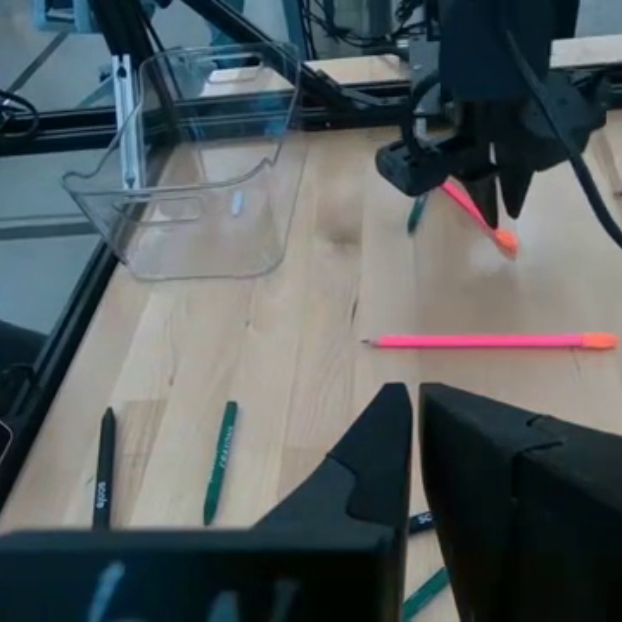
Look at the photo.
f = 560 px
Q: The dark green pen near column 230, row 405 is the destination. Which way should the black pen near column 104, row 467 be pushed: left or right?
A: right
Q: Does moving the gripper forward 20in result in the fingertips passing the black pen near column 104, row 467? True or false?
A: true
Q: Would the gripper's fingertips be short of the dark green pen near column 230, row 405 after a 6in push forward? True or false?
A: true
